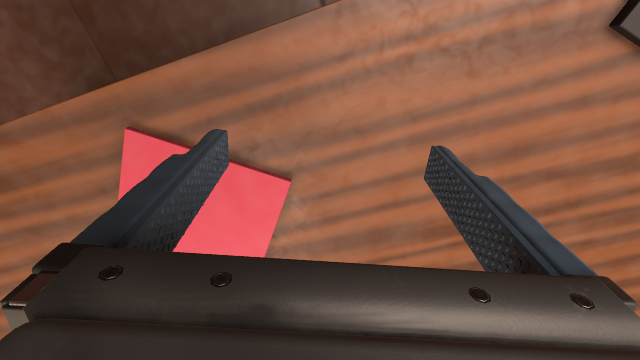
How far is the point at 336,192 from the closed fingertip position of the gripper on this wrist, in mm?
285

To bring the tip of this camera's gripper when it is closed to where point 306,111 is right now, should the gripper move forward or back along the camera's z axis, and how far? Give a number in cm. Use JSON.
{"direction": "forward", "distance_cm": 22.9}

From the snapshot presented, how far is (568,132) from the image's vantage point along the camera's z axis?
0.445 meters

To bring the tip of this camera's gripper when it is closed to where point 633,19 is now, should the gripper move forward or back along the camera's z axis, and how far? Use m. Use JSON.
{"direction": "forward", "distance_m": 0.160}

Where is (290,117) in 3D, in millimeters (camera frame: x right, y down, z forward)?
(-41, -86, 441)

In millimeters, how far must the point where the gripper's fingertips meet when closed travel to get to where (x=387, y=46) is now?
257

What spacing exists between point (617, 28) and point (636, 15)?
1.8cm

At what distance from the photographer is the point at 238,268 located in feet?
0.245

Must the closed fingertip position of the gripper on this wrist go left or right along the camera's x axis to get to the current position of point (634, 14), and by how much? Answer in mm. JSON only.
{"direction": "right", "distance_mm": 354}

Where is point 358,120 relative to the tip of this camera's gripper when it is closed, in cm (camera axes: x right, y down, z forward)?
(4.7, -6.6, 23.4)

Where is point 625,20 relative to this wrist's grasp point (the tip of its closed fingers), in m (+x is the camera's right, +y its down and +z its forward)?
(0.346, -0.168, 0.161)

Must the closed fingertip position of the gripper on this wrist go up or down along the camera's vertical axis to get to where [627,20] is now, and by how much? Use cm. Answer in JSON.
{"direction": "up", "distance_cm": 16.8}

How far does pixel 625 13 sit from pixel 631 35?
2.7 centimetres

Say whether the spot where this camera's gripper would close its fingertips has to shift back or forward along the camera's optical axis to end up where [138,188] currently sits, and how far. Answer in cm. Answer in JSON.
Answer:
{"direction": "back", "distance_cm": 8.2}

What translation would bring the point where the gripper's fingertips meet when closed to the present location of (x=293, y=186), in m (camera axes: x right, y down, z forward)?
(-0.046, 0.026, 0.279)

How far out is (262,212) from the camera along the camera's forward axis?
0.493 meters

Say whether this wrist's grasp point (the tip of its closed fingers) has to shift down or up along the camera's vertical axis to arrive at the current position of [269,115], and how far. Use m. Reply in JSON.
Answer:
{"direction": "up", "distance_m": 0.073}

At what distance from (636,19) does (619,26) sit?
0.055ft

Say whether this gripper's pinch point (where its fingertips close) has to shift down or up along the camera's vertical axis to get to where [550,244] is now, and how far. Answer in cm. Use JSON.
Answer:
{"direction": "down", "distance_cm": 3.9}

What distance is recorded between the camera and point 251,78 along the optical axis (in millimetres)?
419
